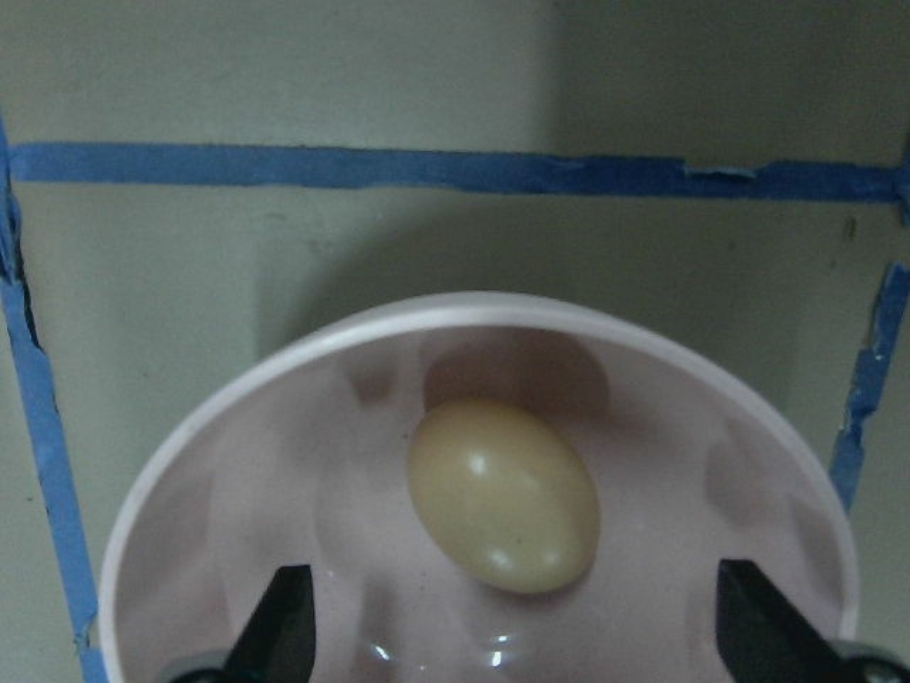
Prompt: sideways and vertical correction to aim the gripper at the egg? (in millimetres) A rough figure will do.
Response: left by 2; up by 22

